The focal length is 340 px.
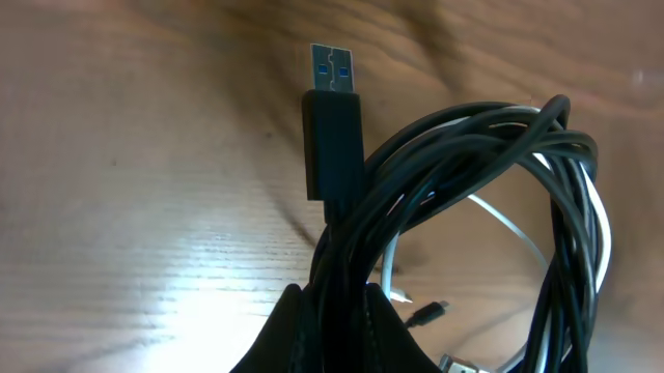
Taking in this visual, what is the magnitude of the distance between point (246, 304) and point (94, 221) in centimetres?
10.5

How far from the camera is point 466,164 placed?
0.332 feet

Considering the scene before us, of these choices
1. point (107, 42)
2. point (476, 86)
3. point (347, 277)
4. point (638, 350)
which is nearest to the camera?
point (347, 277)

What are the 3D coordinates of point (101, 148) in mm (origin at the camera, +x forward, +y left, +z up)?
(188, 131, 22)

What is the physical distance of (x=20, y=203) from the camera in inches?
7.08

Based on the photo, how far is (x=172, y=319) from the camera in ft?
0.707

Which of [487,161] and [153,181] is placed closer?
[487,161]

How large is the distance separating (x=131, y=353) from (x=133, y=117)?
0.483 feet

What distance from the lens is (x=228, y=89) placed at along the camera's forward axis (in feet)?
0.671

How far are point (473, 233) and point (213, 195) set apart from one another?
0.689ft

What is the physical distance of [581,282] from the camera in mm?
132

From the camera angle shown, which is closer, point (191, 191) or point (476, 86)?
point (191, 191)

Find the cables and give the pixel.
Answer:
(448, 185)

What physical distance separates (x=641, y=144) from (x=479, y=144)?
361mm

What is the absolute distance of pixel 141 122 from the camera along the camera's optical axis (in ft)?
0.631

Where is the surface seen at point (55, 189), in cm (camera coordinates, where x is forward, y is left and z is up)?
(18.4, 15.4, -0.1)

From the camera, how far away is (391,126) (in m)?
0.244

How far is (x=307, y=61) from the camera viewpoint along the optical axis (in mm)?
217
